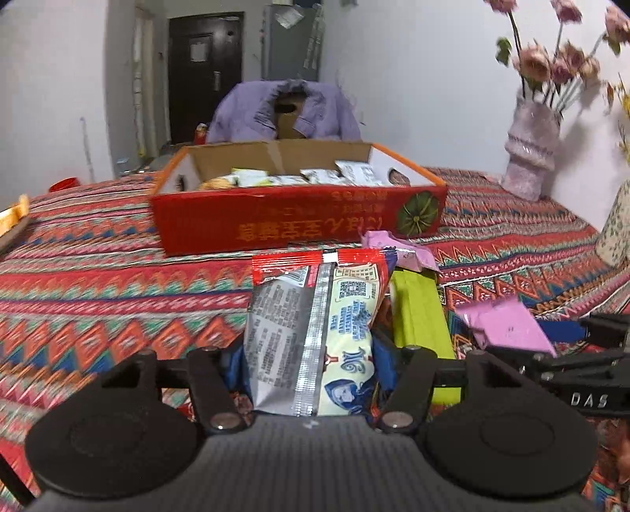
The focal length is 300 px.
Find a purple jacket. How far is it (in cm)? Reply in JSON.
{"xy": [243, 116], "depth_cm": 102.1}
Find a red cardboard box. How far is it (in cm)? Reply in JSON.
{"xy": [195, 221], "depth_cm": 26.5}
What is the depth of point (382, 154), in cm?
45.9
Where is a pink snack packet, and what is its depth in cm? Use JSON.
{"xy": [414, 256], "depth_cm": 24.4}
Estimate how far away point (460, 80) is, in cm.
83.2
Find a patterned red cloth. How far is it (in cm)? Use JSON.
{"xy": [90, 290], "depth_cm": 22.7}
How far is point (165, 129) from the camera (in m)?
3.758
